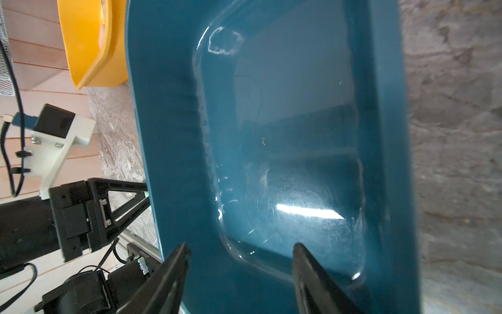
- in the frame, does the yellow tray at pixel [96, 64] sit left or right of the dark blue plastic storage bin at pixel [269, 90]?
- left
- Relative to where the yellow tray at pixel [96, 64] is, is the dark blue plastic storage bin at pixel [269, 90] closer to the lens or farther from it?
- closer
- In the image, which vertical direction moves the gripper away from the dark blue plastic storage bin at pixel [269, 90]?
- down
